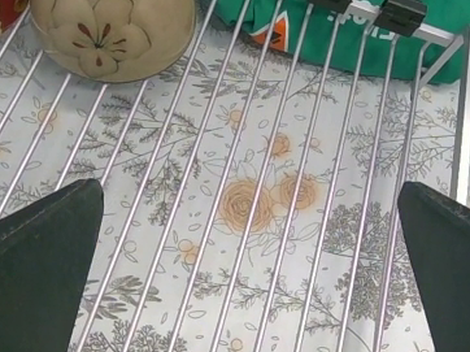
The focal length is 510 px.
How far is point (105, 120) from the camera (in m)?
0.372
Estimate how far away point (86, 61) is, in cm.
31.7
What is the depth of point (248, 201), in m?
0.367
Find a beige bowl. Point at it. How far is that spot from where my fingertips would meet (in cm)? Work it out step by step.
Where the fingertips would meet: pixel (249, 193), depth ~ 14.9 cm
Beige bowl: pixel (113, 4), depth ~ 29.9 cm
Forward = object depth - fingertip depth = 29.9 - 14.9 = 15.0 cm
Right of the fingertips ~ -8.1 cm
Down from the fingertips ~ -9.3 cm
Distance = sqrt(forward**2 + right**2 + down**2) = sqrt(15.0**2 + (-8.1)**2 + (-9.3)**2) = 19.4 cm
